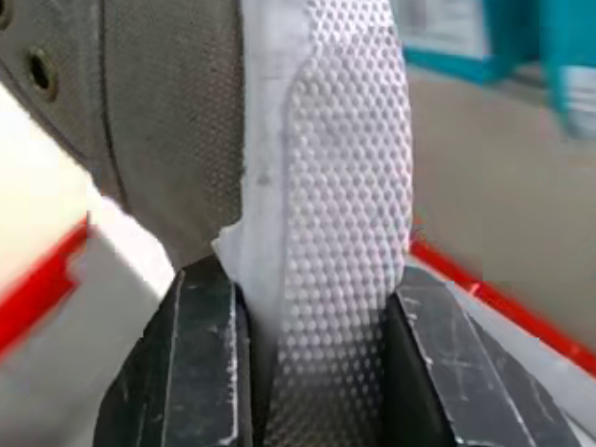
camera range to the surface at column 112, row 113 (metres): 0.111
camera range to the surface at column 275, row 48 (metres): 0.077
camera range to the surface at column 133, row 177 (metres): 0.115
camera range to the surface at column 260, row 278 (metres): 0.077
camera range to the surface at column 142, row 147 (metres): 0.108
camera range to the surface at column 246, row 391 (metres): 0.066
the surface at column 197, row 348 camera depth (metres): 0.069
